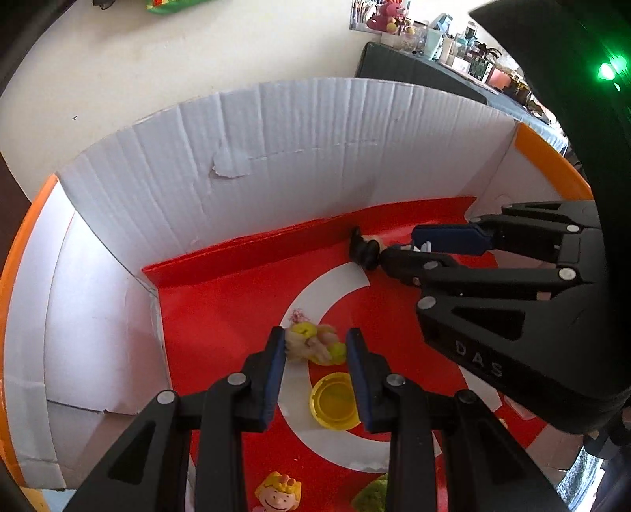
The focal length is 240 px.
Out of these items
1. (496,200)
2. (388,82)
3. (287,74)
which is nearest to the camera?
(388,82)

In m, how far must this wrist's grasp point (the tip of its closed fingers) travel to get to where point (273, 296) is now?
0.04

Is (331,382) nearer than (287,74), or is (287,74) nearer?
(331,382)

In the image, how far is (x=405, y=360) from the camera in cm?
13.0

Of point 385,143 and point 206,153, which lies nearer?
point 206,153

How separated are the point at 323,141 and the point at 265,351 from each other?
92 millimetres

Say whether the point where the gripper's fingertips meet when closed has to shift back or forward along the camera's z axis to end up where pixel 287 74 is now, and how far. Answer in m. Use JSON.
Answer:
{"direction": "forward", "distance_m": 0.624}

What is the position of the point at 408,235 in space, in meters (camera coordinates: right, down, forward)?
(0.069, -0.027, 0.169)

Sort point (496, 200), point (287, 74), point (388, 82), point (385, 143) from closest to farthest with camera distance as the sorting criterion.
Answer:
point (388, 82) < point (385, 143) < point (496, 200) < point (287, 74)

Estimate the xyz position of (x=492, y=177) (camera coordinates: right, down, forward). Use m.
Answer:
(0.148, -0.080, 0.150)

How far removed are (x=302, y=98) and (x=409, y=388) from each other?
11.0 cm

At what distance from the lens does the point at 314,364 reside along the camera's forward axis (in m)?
0.12

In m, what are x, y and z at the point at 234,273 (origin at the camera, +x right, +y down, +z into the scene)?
(-0.052, 0.001, 0.148)

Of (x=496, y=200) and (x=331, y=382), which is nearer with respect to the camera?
(x=331, y=382)

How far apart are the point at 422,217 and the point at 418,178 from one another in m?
0.04

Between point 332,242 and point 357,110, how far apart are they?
0.294 ft

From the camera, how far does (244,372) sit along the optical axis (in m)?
0.08

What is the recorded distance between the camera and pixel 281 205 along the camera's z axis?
120 millimetres

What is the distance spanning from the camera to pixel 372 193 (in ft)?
0.45

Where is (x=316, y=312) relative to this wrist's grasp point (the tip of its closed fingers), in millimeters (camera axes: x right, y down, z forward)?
(1, -11, 11)

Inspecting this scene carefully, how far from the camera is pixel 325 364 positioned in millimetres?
115

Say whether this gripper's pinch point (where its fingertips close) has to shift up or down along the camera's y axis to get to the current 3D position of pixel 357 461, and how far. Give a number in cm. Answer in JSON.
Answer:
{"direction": "down", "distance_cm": 6.8}

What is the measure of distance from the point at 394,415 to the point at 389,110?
12.0 cm

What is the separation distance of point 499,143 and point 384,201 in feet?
0.36

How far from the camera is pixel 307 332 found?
11.5 cm

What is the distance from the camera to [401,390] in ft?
0.22

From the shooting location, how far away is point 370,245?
14.1 centimetres
